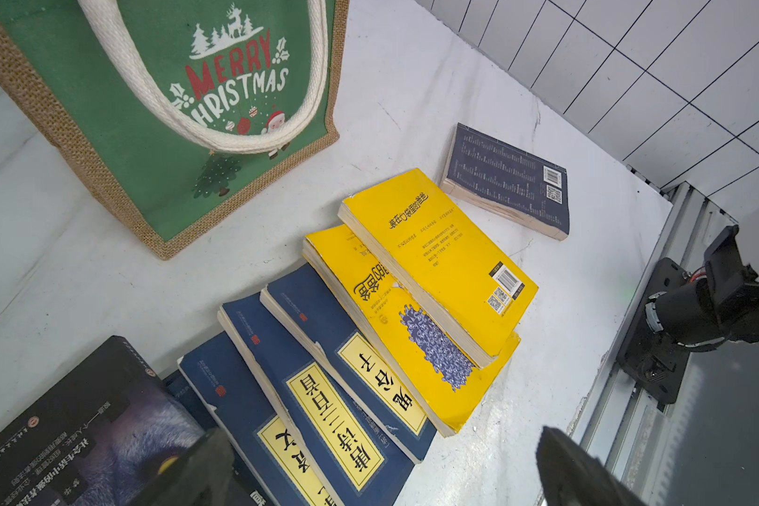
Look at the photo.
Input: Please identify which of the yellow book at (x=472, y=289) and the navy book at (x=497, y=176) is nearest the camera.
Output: The yellow book
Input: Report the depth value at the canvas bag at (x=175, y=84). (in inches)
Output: 8.3 in
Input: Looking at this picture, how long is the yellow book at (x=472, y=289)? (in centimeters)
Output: 20.8 cm
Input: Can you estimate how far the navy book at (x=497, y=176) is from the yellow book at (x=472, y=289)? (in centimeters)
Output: 19.4 cm
